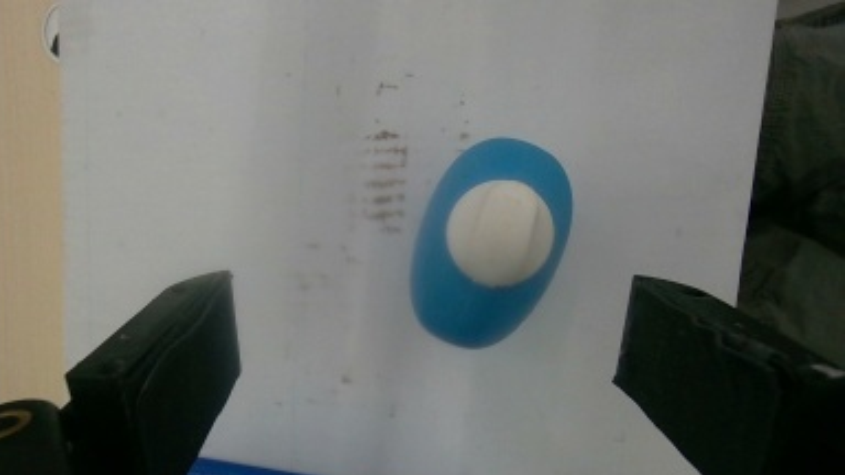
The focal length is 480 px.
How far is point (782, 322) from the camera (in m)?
0.38
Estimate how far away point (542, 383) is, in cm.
33.5
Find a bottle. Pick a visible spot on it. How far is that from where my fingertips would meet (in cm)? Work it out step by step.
Where the fingertips would meet: pixel (419, 296), depth ≈ 11.4 cm
Bottle: pixel (494, 253), depth ≈ 14.7 cm
Forward = object depth - fingertip depth = 14.7 - 11.4 = 3.3 cm
Right of the fingertips ≈ 2.6 cm
Down from the fingertips ≈ -1.1 cm
Total distance = √(forward² + right² + down²) = √(3.3² + 2.6² + (-1.1)²) = 4.3 cm
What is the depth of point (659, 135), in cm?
31.0
